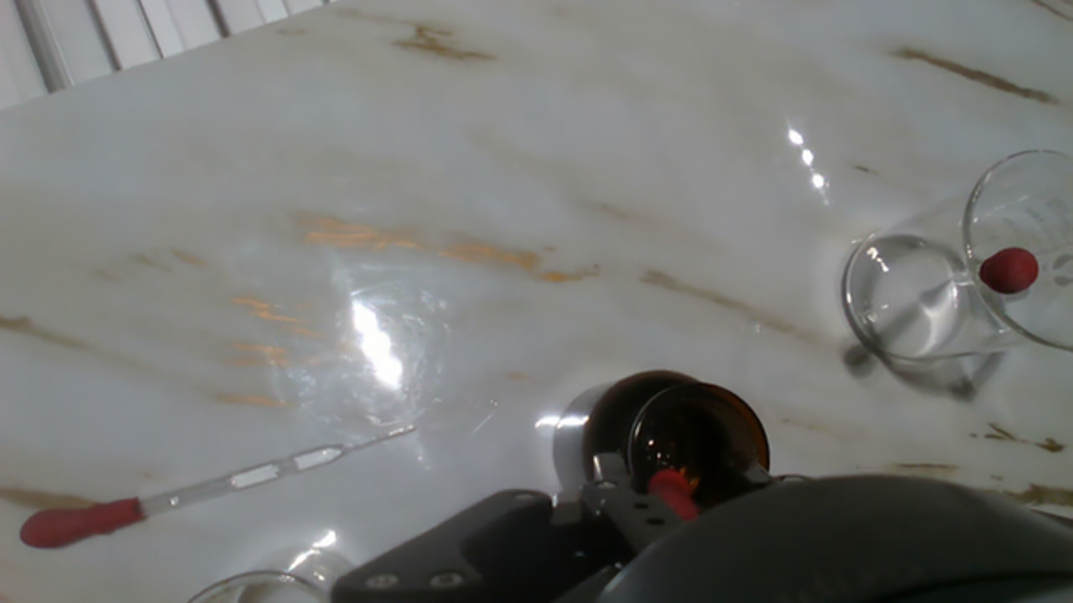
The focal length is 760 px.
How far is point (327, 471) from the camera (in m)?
0.30
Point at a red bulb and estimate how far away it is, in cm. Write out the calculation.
Position in the image: (1011, 267)
Opposite edges: (999, 251), (1019, 292)
Apparent size = sqrt((1019 - 999)**2 + (292 - 251)**2) = 46 px
Physical size ~ 1.3 cm
Distance from the camera = focal length * physical size / apparent size = 760 * 1.3 / 46 = 21.5 cm
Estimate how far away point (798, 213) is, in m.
0.35
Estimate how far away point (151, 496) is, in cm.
29.1
